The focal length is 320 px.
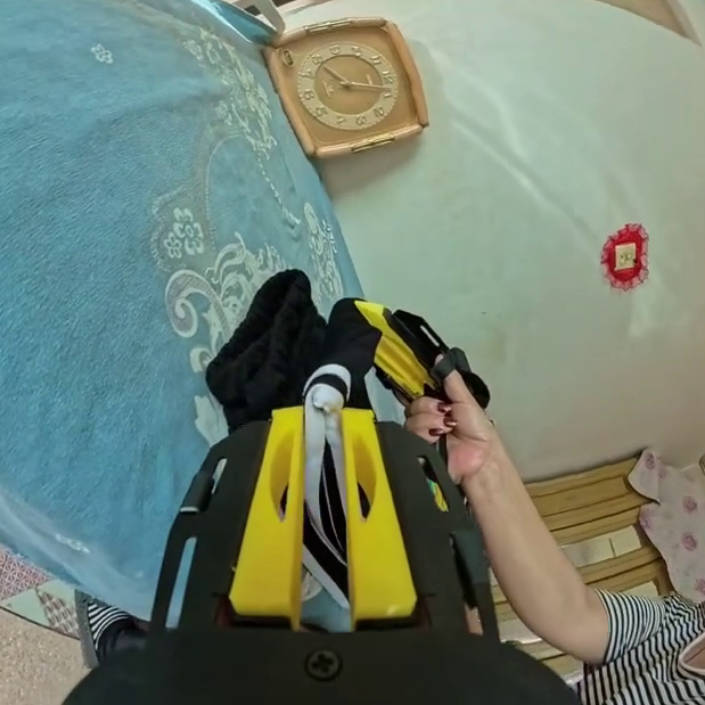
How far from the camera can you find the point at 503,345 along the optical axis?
1.547 m

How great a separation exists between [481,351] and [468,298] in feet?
1.008

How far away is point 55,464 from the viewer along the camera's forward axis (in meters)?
0.107

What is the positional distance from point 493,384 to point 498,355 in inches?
7.15

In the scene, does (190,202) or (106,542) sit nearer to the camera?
(106,542)

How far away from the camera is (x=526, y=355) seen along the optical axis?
1576mm

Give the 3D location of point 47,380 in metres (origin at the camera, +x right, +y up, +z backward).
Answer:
(-0.151, -0.005, -0.114)

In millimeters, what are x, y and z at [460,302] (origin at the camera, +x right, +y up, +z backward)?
(486, 237, -1424)

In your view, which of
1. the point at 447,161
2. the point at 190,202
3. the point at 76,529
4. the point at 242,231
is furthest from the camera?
the point at 447,161

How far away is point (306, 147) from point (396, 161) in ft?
1.149

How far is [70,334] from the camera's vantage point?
0.132 metres

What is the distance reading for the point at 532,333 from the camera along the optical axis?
1.494 m

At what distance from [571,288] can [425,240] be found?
74.7cm

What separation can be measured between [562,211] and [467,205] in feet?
1.402

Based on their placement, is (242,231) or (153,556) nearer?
(153,556)

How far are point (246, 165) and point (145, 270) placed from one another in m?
0.360

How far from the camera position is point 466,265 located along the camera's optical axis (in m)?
1.325

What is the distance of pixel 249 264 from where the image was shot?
1.314 ft

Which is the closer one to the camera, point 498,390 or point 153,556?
point 153,556

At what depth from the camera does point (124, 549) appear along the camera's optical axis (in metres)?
0.134

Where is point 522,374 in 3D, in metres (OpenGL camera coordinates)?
(0.935, -0.083, -1.647)

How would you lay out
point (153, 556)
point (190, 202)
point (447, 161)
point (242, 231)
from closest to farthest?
point (153, 556), point (190, 202), point (242, 231), point (447, 161)

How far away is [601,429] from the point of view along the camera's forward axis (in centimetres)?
187.8
